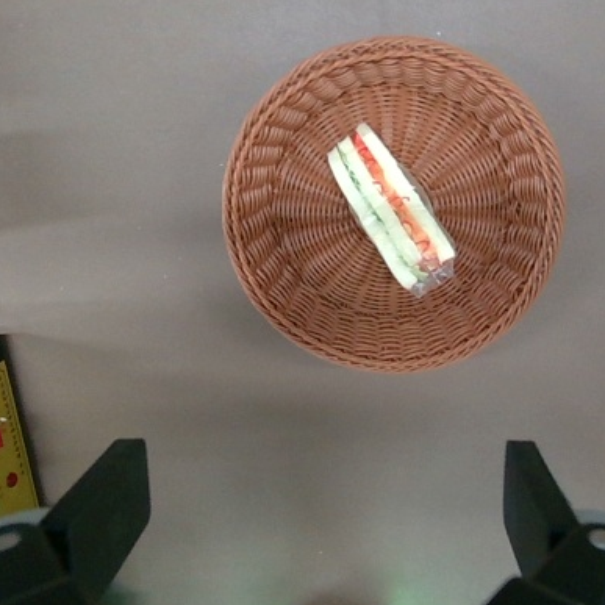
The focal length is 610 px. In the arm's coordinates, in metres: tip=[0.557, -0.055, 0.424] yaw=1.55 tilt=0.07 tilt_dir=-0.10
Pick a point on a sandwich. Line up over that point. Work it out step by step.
Sandwich: at (393, 210)
Where the gripper would land: (360, 222)
Gap right in the image ≈ 0.026 m
Gap up in the image ≈ 0.011 m
Image right, in the arm's axes = (cos(yaw), sin(yaw)) = (cos(1.55), sin(1.55)) = (0.021, 1.000)
Image up, in the arm's axes = (-sin(yaw), cos(yaw)) = (-1.000, 0.021)
Move = gap right · image right + gap up · image up = 0.026 · (0.021, 1.000) + 0.011 · (-1.000, 0.021) = (-0.010, 0.026) m
Target = tip + move = (0.557, -0.055) + (-0.010, 0.026) = (0.547, -0.029) m
Distance to move = √((-0.010)² + 0.026²) = 0.028 m
Lined up before the move (within 0.02 m)? 0.028 ≥ 0.02, so no
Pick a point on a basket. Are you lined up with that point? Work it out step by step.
Basket: at (280, 264)
Where the gripper would land: (360, 222)
Gap right in the image ≈ -0.077 m
Gap up in the image ≈ -0.053 m
Image right, in the arm's axes = (cos(yaw), sin(yaw)) = (cos(1.55), sin(1.55)) = (0.021, 1.000)
Image up, in the arm's axes = (-sin(yaw), cos(yaw)) = (-1.000, 0.021)
Move = gap right · image right + gap up · image up = -0.077 · (0.021, 1.000) + (-0.053) · (-1.000, 0.021) = (0.051, -0.078) m
Target = tip + move = (0.557, -0.055) + (0.051, -0.078) = (0.608, -0.133) m
Distance to move = √(0.051² + (-0.078)²) = 0.093 m
Lined up (within 0.02 m)? 0.093 ≥ 0.02, so no
